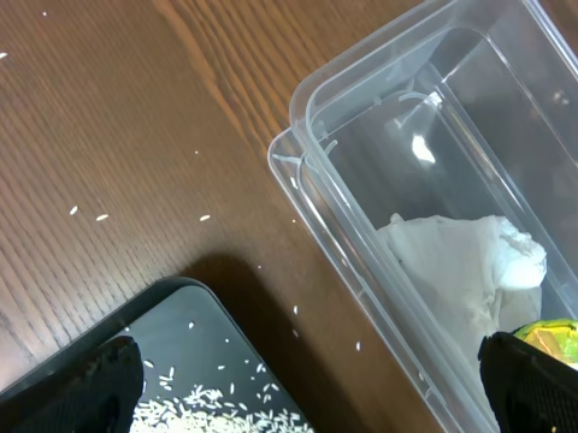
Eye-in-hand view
front-most of pixel x=482, y=190, pixel x=573, y=325 ... Pixel x=573, y=325
pixel x=207, y=265 camera distance ... 10.5 inches
pixel x=204, y=409 to pixel x=396, y=60 depth separation ... 1.9 inches
pixel x=482, y=190 distance from pixel x=155, y=278 ... 9.5 inches
